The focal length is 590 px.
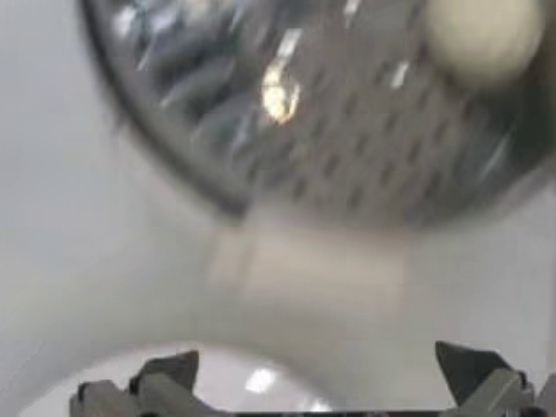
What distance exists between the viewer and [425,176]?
1.172 feet

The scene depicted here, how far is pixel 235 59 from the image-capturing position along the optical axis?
1.081 feet

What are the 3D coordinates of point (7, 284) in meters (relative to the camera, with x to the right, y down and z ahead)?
(-0.190, 0.054, 0.414)

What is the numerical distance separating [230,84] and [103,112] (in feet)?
0.54

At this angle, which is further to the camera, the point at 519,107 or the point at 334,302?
the point at 334,302

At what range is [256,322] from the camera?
45.7 centimetres

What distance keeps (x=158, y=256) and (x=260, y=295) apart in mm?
84

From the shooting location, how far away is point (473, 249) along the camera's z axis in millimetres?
521

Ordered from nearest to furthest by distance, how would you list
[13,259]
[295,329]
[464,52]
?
[464,52]
[13,259]
[295,329]

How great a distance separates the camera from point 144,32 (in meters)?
0.32

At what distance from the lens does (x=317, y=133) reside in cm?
33.9

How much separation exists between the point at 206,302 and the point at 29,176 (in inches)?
6.28

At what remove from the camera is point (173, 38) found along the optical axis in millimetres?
321

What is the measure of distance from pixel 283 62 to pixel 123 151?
170mm

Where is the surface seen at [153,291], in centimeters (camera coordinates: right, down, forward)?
(-9.3, 6.3, 44.0)

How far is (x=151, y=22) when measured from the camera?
31.9 centimetres

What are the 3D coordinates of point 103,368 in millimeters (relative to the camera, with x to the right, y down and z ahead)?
(-120, 110, 404)

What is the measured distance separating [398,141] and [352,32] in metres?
0.07

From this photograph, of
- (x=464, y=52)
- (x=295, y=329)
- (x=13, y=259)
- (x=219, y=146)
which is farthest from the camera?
(x=295, y=329)

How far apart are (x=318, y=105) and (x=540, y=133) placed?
140 millimetres

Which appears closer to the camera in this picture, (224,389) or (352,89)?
(352,89)

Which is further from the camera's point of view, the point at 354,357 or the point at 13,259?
the point at 354,357

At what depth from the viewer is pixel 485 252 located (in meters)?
0.52
